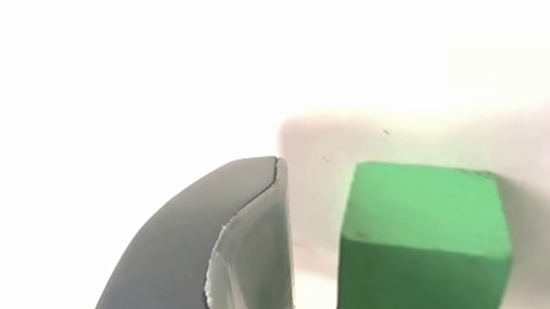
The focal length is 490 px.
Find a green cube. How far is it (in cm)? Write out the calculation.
Position in the image: (426, 256)
Endpoints: (340, 254), (508, 275)
Span in pixels = sqrt((508 - 340)**2 + (275 - 254)**2) = 169 px
Physical span ~ 3.7 cm
Depth = focal length * physical span / span in pixels = 490 * 3.7 / 169 = 10.7 cm
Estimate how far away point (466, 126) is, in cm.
13.5
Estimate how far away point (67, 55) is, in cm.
15.2
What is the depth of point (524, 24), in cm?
11.8
